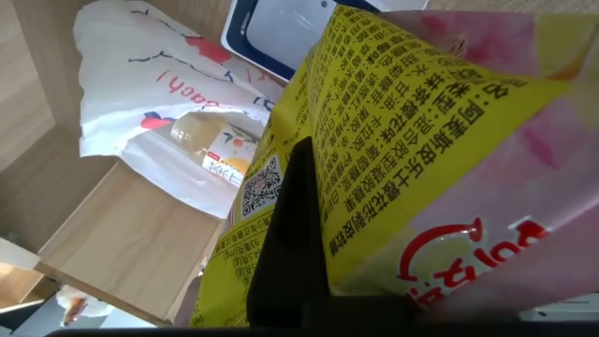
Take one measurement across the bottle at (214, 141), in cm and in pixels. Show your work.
Actual size ≈ 6.7 cm
Endpoints: (201, 165), (226, 121)
Size in pixels = √((226 - 201)² + (165 - 121)²) = 51 px
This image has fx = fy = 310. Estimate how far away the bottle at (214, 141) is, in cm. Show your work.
Distance = focal length · actual size / size in pixels = 310 · 6.7 / 51 = 40.7 cm
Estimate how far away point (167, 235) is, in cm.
71.5
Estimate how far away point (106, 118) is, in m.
0.253
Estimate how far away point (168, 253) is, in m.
0.707
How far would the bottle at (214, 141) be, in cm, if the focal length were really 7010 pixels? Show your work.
Distance = focal length · actual size / size in pixels = 7010 · 6.7 / 51 = 920.9 cm
